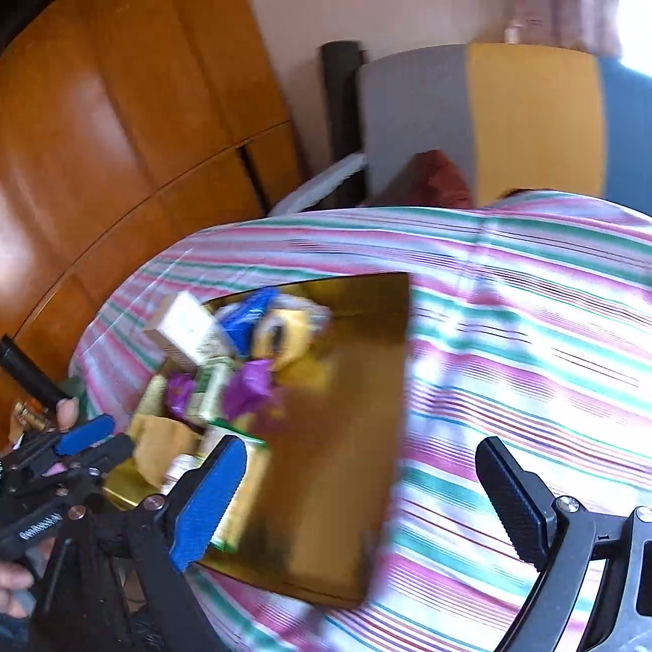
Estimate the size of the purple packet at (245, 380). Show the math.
Real size: about 4.4 cm
Endpoints: (244, 363), (248, 412)
Size in the image = sqrt((248 - 244)^2 + (412 - 363)^2) = 49 px
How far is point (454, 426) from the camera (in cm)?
22.9
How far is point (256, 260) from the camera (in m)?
0.50
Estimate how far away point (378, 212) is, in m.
0.48
